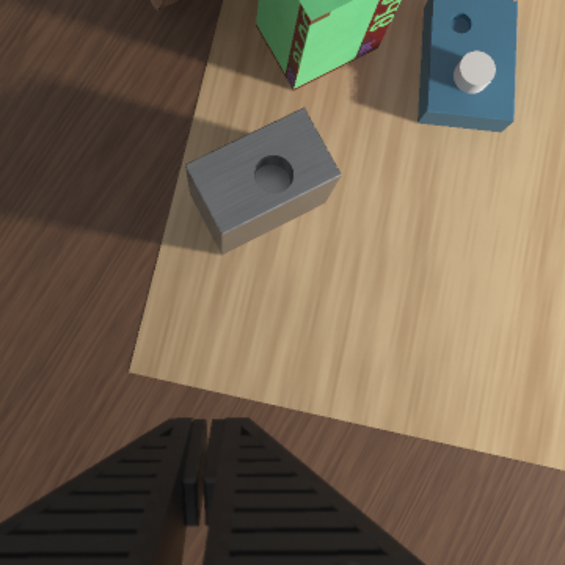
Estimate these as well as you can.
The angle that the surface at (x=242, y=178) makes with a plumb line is 90 degrees.
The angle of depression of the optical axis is 80 degrees.
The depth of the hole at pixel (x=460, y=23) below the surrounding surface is 4 mm.
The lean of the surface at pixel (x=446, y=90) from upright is 89 degrees.
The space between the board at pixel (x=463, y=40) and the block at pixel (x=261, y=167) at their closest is 66 mm.
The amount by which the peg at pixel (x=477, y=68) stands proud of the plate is 10 mm.
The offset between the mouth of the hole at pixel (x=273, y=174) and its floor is 14 mm.
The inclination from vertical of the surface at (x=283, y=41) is 0 degrees.
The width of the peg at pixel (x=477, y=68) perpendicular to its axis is 18 mm.
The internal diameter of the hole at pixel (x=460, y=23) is 12 mm.
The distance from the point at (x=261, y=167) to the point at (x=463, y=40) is 134 mm.
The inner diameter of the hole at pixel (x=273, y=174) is 18 mm.
